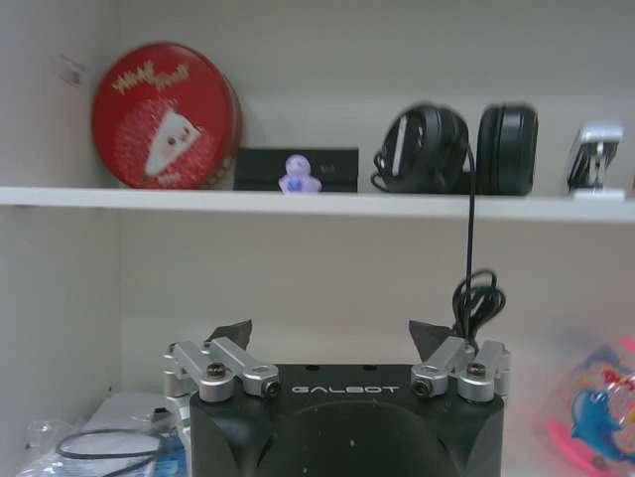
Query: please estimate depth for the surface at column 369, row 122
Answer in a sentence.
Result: In this image, the depth of the surface at column 369, row 122 is roughly 0.584 m.
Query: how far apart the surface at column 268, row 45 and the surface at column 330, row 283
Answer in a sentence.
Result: The surface at column 330, row 283 lies at a distance from the surface at column 268, row 45 of about 0.380 m.
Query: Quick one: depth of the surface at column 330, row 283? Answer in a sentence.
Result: The camera depth at the surface at column 330, row 283 is 0.614 m.
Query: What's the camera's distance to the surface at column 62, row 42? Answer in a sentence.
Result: From where the picture was taken, the surface at column 62, row 42 is about 0.502 m away.
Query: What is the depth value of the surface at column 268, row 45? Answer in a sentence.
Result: The surface at column 268, row 45 sits 0.592 m from the camera.
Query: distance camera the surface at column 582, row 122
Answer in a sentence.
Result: The depth of the surface at column 582, row 122 is 0.548 m.
